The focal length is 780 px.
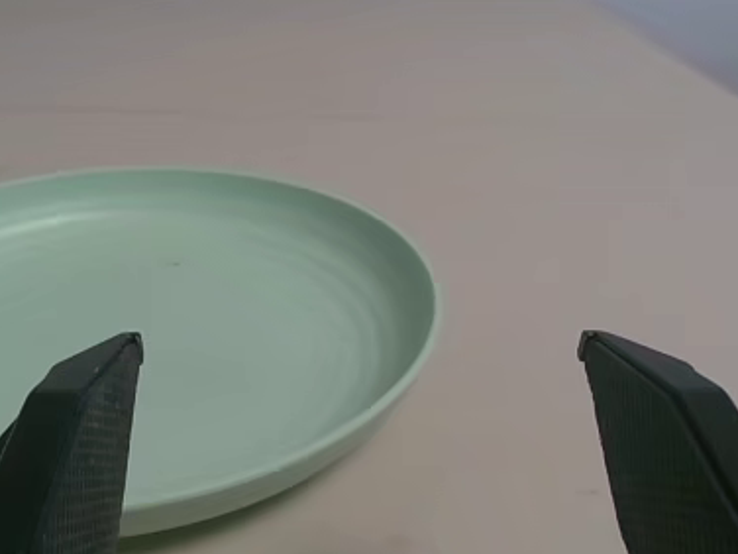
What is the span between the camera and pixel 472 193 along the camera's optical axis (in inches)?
15.46

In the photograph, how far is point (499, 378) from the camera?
25.5 centimetres

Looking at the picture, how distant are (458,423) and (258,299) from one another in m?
0.090

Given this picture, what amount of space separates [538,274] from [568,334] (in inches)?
1.80

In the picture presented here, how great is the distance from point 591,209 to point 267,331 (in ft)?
0.630

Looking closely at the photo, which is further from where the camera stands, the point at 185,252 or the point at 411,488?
the point at 185,252

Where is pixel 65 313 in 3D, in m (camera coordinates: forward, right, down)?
(0.265, -0.108, 0.013)

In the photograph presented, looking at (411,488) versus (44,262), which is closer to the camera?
(411,488)

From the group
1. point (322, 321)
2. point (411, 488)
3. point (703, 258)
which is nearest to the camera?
point (411, 488)

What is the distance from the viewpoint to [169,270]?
295 mm

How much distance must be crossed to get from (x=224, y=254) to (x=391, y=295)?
0.251 feet

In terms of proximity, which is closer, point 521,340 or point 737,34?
point 521,340

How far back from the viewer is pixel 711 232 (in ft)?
1.206

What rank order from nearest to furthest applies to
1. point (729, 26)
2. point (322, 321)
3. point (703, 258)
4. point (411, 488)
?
point (411, 488) < point (322, 321) < point (703, 258) < point (729, 26)

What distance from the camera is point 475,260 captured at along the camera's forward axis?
328mm

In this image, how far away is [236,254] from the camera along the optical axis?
1.004 feet

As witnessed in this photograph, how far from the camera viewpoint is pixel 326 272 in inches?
11.48

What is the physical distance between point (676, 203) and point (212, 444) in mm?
280

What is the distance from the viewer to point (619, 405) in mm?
114

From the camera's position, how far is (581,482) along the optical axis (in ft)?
0.710

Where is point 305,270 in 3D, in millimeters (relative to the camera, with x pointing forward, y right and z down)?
(295, -25, -2)

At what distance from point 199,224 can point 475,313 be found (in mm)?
119

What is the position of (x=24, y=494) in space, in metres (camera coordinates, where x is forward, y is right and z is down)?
(0.083, -0.039, 0.025)
